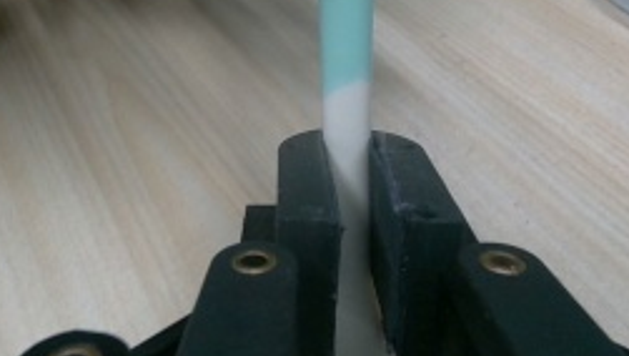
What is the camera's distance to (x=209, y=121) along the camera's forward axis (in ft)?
0.507

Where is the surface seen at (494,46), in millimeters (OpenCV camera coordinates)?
(52, -38, 157)

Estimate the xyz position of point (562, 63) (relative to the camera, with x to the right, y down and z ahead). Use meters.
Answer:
(0.069, -0.032, 0.152)

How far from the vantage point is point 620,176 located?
0.437 feet

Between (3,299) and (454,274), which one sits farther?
(3,299)

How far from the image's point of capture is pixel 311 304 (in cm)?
7.6

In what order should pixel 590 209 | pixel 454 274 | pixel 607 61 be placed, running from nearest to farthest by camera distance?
1. pixel 454 274
2. pixel 590 209
3. pixel 607 61

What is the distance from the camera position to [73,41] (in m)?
0.177

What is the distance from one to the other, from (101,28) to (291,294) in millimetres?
148

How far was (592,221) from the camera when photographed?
0.422ft

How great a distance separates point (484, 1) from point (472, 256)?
0.119 m

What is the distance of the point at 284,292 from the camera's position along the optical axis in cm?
6.5

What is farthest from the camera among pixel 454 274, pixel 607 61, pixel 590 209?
pixel 607 61

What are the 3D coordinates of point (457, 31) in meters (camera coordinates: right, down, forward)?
(0.043, -0.044, 0.162)

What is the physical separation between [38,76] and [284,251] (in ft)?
0.449

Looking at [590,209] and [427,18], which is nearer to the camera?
[590,209]

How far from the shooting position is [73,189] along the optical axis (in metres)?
0.148

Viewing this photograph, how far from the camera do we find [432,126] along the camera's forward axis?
0.479ft

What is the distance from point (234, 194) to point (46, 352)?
85 mm

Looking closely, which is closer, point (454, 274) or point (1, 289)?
point (454, 274)

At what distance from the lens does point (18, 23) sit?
185mm

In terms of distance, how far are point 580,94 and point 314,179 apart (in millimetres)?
97
